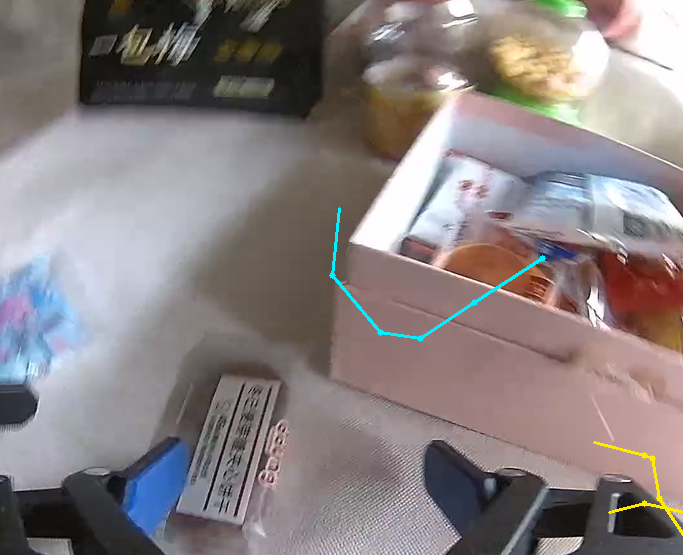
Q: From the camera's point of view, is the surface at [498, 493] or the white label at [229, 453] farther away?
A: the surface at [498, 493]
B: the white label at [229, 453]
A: B
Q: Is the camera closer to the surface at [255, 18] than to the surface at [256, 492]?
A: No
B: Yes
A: A
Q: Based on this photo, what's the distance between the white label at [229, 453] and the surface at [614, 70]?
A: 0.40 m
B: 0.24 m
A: A
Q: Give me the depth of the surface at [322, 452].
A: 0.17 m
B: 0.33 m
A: A
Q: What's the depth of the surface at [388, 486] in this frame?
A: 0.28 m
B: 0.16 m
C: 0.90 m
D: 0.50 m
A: B
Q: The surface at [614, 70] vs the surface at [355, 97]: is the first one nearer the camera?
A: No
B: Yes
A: B
